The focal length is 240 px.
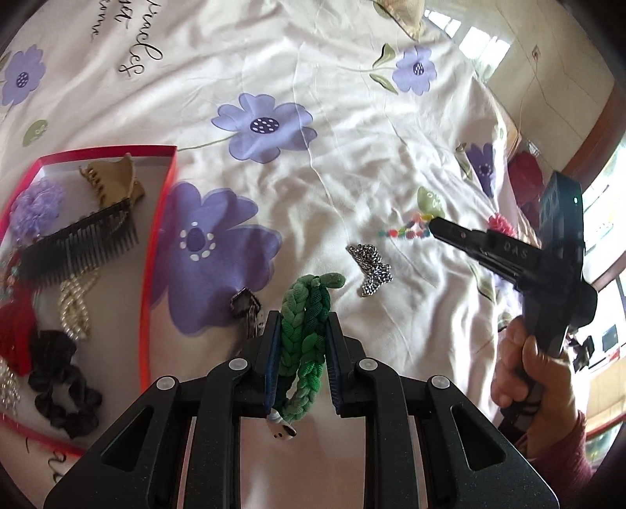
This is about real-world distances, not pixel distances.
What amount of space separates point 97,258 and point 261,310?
147mm

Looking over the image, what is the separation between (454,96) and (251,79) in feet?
2.02

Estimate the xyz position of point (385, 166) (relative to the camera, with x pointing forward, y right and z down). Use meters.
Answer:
(0.361, 0.137, -0.149)

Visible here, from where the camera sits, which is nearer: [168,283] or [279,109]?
[168,283]

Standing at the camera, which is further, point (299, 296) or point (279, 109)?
point (279, 109)

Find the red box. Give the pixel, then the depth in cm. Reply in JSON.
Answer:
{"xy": [147, 280], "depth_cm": 14.6}

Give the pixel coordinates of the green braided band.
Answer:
(303, 333)

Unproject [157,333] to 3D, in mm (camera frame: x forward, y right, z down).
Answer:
(146, -105, 54)

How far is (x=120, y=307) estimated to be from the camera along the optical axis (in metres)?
0.14

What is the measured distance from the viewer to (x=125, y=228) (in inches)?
6.13

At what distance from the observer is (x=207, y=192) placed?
0.24 m

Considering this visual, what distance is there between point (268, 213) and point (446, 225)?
0.18 m

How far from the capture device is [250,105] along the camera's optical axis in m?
0.32

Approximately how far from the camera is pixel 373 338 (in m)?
0.19

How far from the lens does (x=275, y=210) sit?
0.859 feet

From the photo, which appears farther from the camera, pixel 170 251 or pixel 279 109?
pixel 279 109

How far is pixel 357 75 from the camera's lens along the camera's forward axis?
42.5 cm

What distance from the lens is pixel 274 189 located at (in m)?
0.28

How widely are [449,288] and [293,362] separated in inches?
9.64
